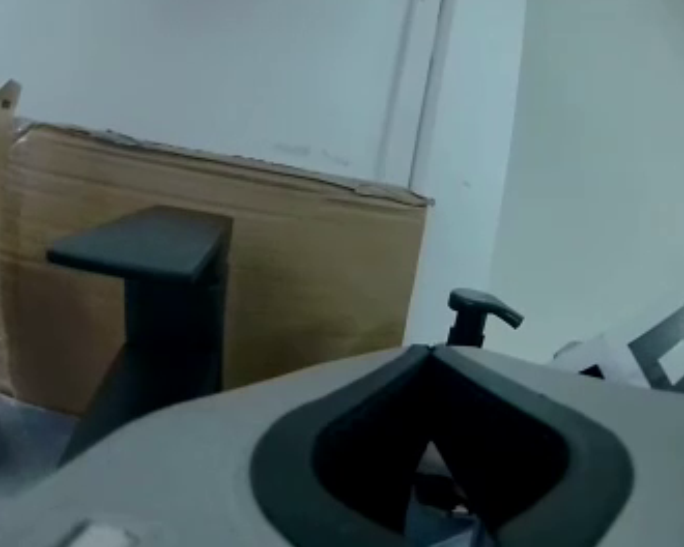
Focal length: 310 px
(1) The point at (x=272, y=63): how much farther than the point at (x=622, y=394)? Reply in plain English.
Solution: Measured from the camera, the point at (x=272, y=63) sits behind the point at (x=622, y=394) by 15.9 centimeters.
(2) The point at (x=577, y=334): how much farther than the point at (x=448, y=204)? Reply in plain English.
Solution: Measured from the camera, the point at (x=577, y=334) sits behind the point at (x=448, y=204) by 46.1 centimeters.
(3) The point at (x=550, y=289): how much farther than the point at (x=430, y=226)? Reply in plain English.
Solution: Measured from the camera, the point at (x=550, y=289) sits behind the point at (x=430, y=226) by 37.7 centimeters.
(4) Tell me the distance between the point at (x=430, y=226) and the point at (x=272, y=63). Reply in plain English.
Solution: Going straight from the point at (x=430, y=226) to the point at (x=272, y=63) covers 19.1 centimeters.
